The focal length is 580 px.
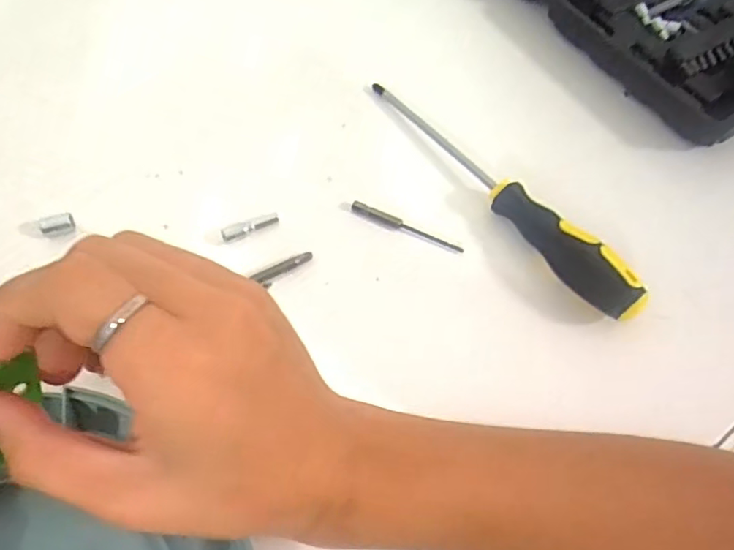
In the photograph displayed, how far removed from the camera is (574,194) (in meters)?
0.37

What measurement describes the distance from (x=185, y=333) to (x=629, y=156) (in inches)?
12.48

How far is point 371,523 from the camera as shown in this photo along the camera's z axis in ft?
0.71

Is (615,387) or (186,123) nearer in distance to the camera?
(615,387)

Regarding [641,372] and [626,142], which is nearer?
[641,372]

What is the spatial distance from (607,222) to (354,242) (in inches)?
6.26

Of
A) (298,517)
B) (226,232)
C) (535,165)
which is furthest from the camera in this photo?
(535,165)

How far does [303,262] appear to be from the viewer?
344 mm

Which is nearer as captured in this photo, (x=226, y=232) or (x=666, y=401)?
(x=666, y=401)

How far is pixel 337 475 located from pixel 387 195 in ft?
0.66

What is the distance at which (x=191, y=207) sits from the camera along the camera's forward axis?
36.3 centimetres

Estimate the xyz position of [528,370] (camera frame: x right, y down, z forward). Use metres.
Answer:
(0.088, 0.052, 0.317)

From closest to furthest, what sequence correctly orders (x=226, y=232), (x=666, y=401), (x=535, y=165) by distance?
(x=666, y=401) → (x=226, y=232) → (x=535, y=165)

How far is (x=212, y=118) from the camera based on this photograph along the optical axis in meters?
0.40

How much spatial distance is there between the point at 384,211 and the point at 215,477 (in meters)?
0.21

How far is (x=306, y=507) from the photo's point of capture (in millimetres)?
207

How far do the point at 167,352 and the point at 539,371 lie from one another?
0.700 ft

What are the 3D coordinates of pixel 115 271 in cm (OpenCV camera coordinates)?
(-7.6, -0.1, 17.5)

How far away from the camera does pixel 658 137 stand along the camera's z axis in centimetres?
38.7

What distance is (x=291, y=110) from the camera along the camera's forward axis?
40.0 centimetres

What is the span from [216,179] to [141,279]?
0.21 m

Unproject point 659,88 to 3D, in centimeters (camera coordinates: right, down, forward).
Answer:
(20.1, -12.8, 39.8)

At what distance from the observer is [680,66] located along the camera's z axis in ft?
1.31
